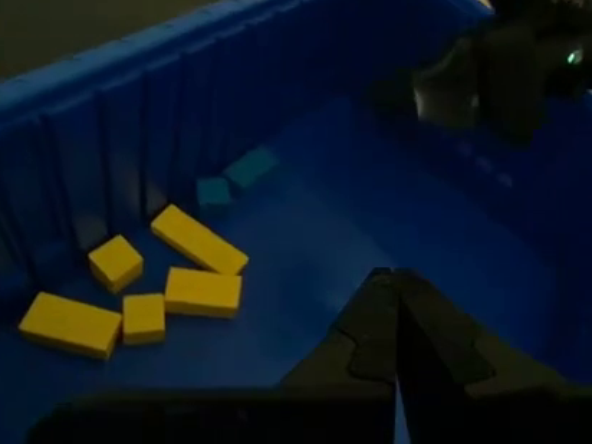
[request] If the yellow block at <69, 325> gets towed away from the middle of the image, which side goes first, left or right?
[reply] Left
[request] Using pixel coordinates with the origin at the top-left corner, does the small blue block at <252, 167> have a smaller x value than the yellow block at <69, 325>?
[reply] No
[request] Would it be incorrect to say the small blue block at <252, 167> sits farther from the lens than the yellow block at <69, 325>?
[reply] No
